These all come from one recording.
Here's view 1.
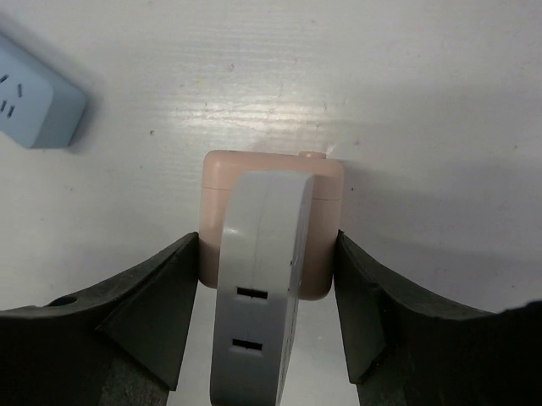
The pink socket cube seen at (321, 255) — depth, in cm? 13.1 centimetres
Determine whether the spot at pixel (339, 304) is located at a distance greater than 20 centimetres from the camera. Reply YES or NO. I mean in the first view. NO
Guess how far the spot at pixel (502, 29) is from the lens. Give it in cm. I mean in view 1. 15.0 centimetres
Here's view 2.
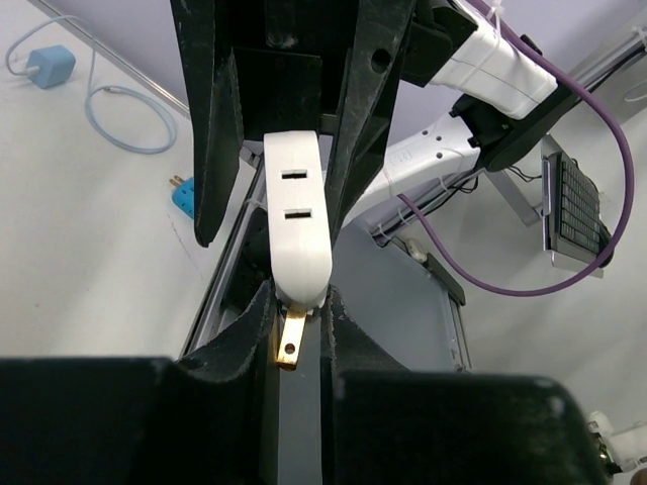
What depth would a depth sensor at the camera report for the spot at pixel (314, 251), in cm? 10.5 centimetres
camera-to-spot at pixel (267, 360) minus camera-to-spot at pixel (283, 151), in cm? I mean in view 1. -8.8 centimetres
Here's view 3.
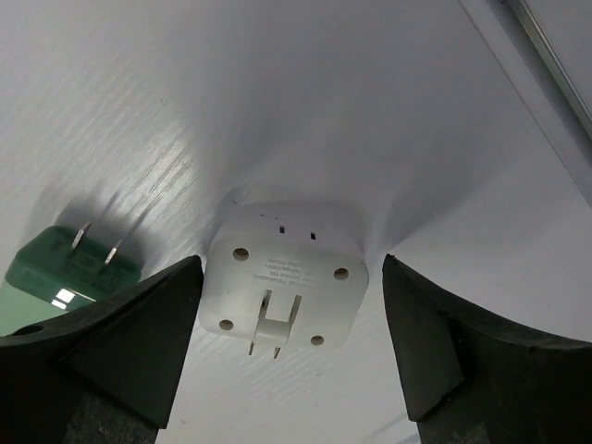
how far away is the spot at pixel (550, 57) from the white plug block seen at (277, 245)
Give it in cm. 11.7 centimetres
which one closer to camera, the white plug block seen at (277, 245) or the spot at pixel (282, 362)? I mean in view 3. The white plug block seen at (277, 245)
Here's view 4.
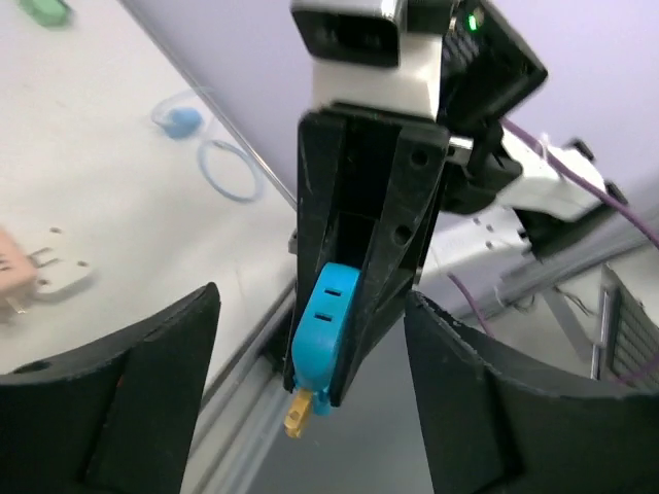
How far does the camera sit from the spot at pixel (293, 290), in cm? 63.6 centimetres
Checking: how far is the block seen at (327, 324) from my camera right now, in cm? 17.2 centimetres
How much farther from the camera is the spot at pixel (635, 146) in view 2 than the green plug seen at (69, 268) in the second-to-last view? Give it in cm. 62.7 centimetres
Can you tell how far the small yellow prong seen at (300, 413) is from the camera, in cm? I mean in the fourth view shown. 17.4 centimetres
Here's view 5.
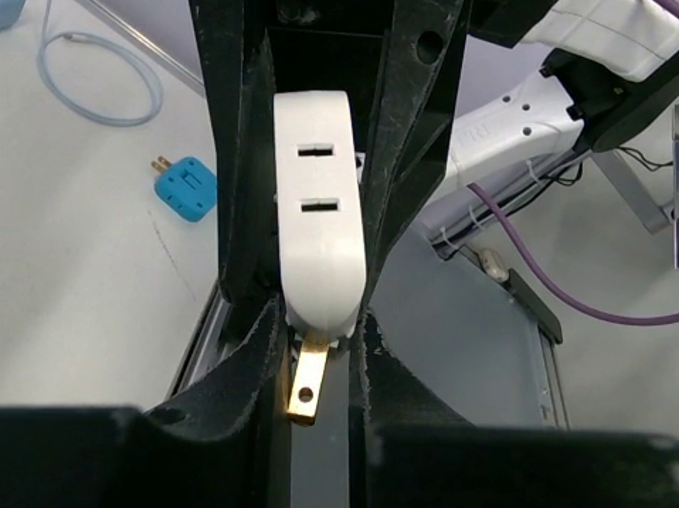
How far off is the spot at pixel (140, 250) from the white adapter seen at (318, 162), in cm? 41.5 centimetres
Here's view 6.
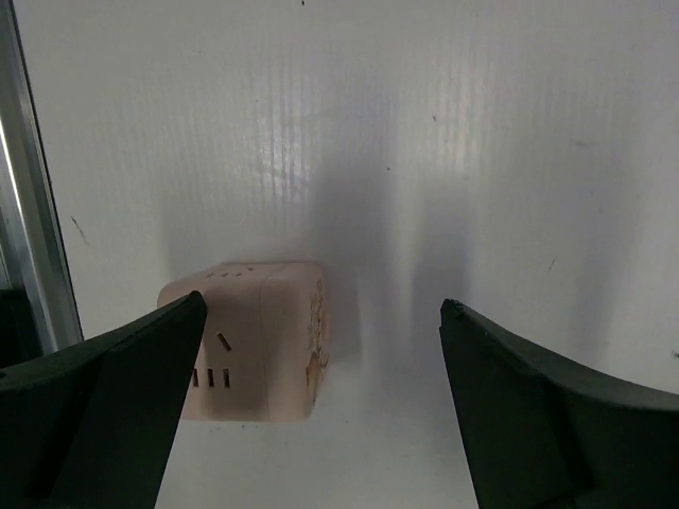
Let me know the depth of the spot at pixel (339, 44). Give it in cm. 17.6 centimetres
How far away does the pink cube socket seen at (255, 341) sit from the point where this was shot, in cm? 15.3 centimetres
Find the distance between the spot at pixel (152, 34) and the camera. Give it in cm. 18.5 centimetres
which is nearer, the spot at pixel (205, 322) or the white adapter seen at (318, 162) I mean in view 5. The white adapter seen at (318, 162)
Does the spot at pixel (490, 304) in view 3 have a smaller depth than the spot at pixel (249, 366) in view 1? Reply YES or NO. NO
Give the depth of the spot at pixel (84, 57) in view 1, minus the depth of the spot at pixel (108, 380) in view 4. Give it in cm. 13.6 centimetres
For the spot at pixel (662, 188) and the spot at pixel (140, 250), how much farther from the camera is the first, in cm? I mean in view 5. 25.9 centimetres
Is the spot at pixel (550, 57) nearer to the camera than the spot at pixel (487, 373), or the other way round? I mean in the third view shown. The spot at pixel (487, 373)
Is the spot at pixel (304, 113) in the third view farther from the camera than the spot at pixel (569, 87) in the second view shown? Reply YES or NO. NO
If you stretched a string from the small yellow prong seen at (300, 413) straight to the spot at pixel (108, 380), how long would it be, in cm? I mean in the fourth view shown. 11.3 centimetres
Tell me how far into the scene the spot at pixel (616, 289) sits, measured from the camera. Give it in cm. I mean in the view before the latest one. 98.7 centimetres
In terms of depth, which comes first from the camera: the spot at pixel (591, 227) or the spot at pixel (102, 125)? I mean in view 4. The spot at pixel (591, 227)
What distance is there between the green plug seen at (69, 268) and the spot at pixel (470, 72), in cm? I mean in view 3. 15.9 centimetres
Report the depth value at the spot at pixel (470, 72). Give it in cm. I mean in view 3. 12.4 centimetres
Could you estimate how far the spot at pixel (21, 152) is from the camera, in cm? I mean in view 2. 42.0 centimetres
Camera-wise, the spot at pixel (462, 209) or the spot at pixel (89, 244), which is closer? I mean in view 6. The spot at pixel (462, 209)
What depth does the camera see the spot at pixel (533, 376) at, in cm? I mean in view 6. 8.0 centimetres
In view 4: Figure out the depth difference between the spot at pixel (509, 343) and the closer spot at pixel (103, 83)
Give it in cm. 38.1 centimetres
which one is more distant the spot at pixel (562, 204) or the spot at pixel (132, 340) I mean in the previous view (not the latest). The spot at pixel (562, 204)
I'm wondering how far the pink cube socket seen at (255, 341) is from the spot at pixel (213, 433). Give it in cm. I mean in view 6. 11.7 centimetres
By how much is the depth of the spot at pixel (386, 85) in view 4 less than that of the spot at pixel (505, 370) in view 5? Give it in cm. 62.0 centimetres
